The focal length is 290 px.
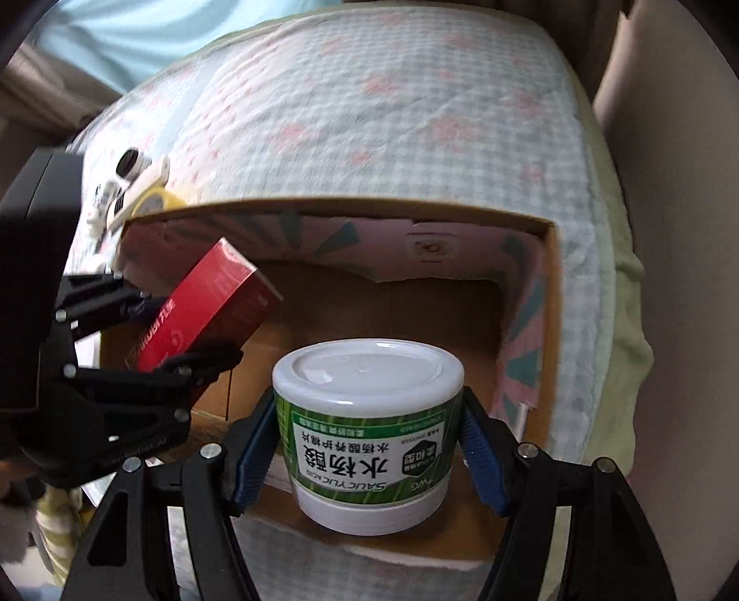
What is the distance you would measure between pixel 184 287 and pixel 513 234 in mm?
181

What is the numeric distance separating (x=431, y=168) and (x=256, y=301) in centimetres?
18.7

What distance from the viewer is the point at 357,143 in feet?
0.853

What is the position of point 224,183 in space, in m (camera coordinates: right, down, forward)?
(-0.166, -0.136, 0.288)

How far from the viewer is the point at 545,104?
9.19 inches

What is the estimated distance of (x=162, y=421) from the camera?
0.302 ft

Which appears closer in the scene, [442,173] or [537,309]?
[537,309]

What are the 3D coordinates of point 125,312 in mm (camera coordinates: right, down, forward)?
(-145, 4, 129)

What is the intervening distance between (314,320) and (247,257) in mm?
84

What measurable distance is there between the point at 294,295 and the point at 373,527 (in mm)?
190

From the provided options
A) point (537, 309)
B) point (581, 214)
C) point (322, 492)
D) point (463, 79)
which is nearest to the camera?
point (322, 492)

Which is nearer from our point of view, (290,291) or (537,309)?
(537,309)

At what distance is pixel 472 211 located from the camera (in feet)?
0.409

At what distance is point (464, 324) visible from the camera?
20.5 cm

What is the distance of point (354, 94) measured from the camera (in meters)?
0.276

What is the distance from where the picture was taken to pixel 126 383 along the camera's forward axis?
9.0cm

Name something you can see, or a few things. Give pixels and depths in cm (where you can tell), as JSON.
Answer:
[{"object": "white lid", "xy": [369, 508], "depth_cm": 7.6}, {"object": "red box", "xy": [209, 306], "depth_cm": 14.2}, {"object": "wall", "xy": [690, 230]}]

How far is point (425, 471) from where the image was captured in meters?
0.079
